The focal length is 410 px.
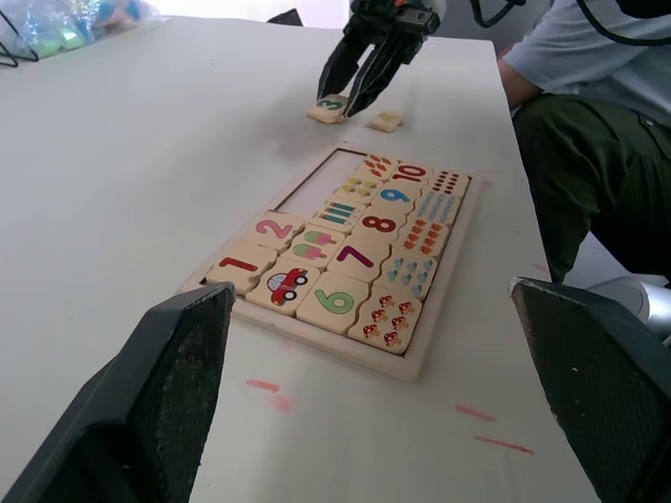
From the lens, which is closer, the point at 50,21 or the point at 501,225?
the point at 501,225

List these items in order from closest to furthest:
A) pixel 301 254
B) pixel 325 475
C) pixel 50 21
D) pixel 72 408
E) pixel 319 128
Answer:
pixel 72 408 < pixel 325 475 < pixel 301 254 < pixel 319 128 < pixel 50 21

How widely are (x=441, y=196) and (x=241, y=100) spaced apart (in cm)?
25.5

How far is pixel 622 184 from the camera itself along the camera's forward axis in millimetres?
672

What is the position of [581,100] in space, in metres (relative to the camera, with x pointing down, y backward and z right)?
(-0.267, -0.724, 0.433)

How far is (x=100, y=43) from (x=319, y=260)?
580 mm

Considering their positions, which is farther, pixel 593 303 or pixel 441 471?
pixel 441 471

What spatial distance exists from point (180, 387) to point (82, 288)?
7.06 inches

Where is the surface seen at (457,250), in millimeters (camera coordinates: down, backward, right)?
(0, -250, 73)

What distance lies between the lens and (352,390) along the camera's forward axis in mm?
176

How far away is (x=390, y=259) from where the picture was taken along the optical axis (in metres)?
0.238

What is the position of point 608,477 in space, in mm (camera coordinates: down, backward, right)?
(38, -68, 45)

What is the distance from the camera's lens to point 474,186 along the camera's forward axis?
1.026 feet

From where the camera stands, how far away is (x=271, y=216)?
10.54 inches

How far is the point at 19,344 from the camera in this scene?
7.29 inches

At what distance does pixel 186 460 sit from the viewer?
0.229ft

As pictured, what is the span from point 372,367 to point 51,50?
0.613 m

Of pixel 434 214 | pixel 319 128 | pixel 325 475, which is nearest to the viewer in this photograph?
pixel 325 475

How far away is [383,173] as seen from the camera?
0.316 metres

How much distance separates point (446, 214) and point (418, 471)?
0.169 meters

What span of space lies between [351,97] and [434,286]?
20.9 cm

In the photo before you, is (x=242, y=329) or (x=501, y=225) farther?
(x=501, y=225)

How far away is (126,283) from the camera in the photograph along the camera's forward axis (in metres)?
0.218
